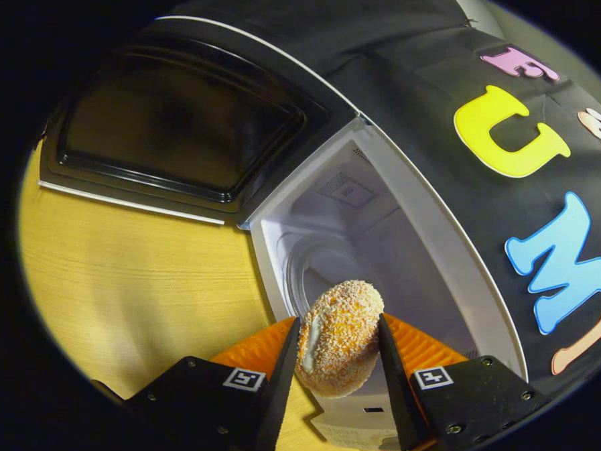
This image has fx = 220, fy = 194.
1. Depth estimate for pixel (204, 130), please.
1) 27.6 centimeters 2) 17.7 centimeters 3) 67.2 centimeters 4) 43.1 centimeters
2)
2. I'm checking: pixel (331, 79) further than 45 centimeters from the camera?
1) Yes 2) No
1)
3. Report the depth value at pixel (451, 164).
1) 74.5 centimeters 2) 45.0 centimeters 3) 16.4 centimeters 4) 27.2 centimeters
2)
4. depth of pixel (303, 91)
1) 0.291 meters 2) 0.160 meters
2)
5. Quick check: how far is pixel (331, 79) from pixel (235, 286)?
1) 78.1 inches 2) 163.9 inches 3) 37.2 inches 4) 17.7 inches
3)
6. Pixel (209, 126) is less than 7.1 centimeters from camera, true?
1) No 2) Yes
1)
